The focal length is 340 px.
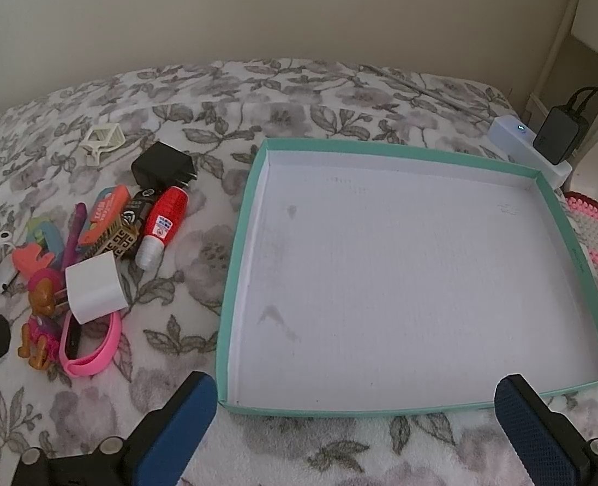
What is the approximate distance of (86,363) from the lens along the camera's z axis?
0.637ft

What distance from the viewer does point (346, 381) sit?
0.637ft

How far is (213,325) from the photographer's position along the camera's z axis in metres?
0.223

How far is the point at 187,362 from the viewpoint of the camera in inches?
8.16

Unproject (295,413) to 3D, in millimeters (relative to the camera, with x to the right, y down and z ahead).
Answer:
(-4, 87, 158)

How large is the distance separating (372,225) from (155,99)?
375 millimetres

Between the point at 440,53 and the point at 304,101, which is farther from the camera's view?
the point at 440,53

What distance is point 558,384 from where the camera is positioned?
0.176 m

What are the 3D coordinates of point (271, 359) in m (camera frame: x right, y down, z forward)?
(-0.019, 0.073, 0.206)

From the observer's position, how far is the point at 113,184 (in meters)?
0.322

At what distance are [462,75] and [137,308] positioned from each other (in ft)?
1.983

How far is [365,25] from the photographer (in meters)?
0.468

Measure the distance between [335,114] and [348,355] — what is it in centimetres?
27.4

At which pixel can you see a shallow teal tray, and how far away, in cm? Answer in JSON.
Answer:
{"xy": [238, 273], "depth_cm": 22.1}

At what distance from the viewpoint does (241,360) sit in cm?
20.6

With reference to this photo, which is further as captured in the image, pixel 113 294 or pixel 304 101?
pixel 304 101

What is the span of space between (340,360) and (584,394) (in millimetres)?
200

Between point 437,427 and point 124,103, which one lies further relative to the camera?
point 124,103
